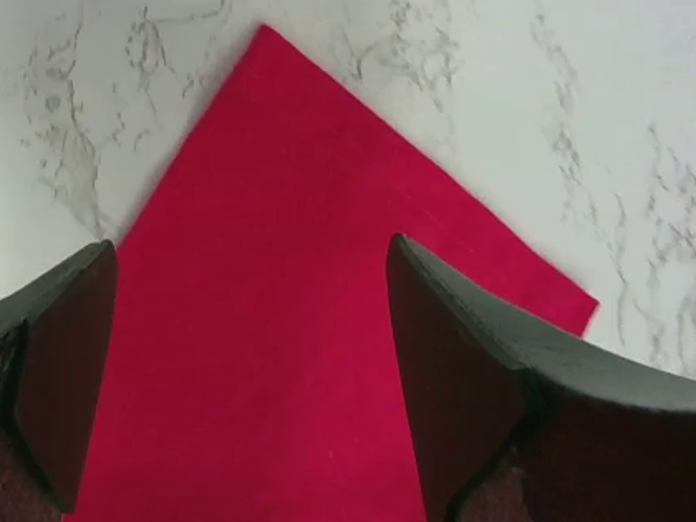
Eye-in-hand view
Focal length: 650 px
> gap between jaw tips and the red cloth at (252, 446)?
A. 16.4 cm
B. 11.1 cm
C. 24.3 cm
B. 11.1 cm
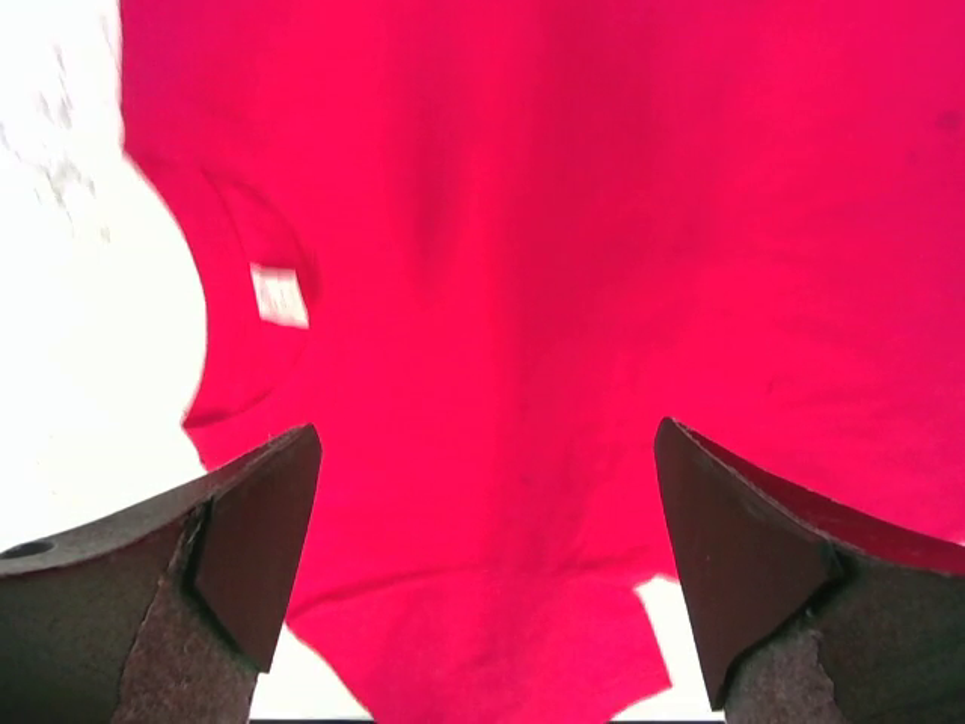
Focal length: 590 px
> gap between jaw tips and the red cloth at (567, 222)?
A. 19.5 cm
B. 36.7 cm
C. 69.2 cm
A. 19.5 cm
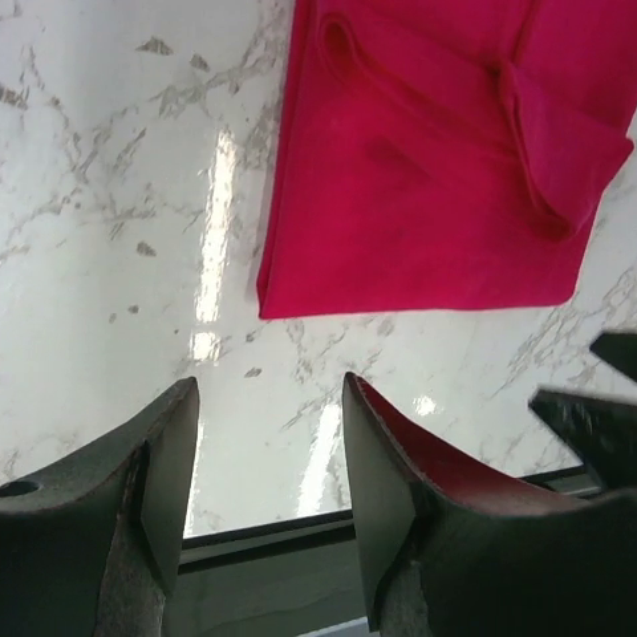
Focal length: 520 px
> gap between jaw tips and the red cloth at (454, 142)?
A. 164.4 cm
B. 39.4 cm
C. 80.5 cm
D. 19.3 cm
D. 19.3 cm
